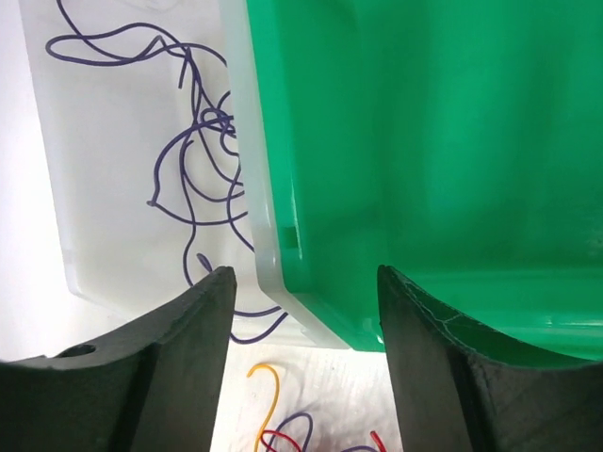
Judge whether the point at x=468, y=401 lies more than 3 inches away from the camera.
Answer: No.
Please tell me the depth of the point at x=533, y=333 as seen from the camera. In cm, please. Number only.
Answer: 14.8
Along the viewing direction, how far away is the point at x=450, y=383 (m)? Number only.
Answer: 0.071
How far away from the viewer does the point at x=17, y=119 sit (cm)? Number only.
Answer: 33.4
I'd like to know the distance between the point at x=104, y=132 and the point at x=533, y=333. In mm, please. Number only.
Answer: 283
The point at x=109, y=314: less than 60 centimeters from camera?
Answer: Yes.
